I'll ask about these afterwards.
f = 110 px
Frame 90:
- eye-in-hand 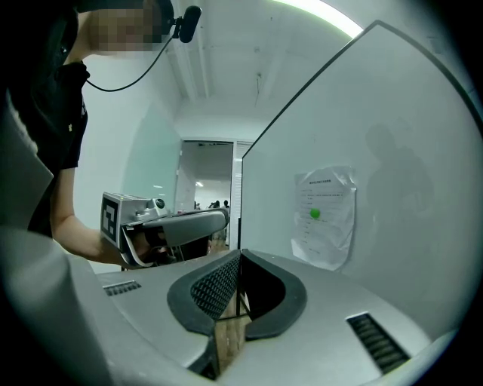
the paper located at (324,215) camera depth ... 27.3 centimetres
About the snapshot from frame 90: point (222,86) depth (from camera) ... 177.2 centimetres
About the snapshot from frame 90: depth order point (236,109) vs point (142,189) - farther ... point (236,109)
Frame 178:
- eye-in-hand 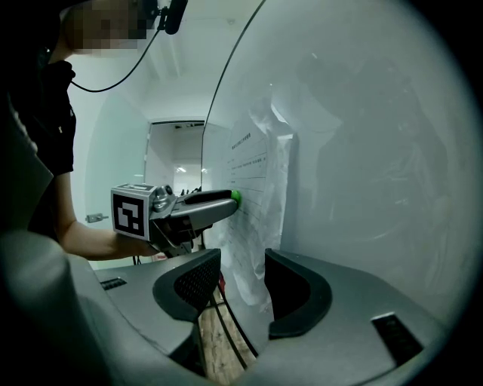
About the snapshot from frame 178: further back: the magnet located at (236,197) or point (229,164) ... point (229,164)
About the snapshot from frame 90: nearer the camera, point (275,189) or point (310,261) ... point (310,261)
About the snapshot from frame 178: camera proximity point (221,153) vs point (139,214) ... point (139,214)
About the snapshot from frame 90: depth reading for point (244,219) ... 87.5 centimetres
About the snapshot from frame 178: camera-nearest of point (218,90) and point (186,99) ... point (218,90)
